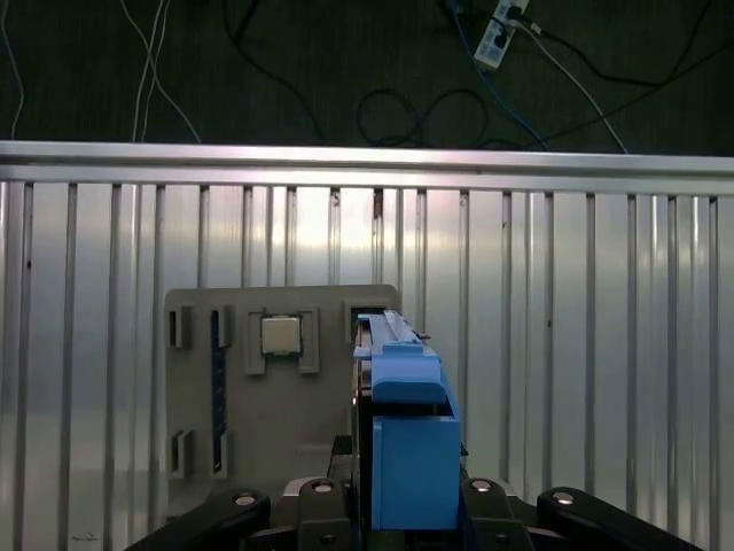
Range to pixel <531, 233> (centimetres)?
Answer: about 42.6 cm
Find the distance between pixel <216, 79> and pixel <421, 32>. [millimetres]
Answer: about 595 mm
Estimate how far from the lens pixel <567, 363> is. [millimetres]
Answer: about 423 mm
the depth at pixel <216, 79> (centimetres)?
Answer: about 126.8 cm
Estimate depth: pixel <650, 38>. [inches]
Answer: about 51.6 in
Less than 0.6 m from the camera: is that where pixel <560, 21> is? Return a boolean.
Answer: false
